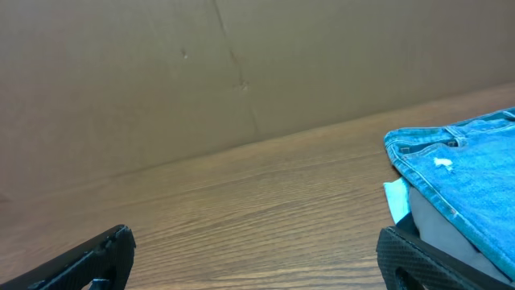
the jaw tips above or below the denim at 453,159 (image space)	below
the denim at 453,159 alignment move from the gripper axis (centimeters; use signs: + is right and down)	(25, 8)
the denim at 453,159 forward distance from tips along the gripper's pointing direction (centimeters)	22
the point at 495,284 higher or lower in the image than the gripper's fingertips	lower
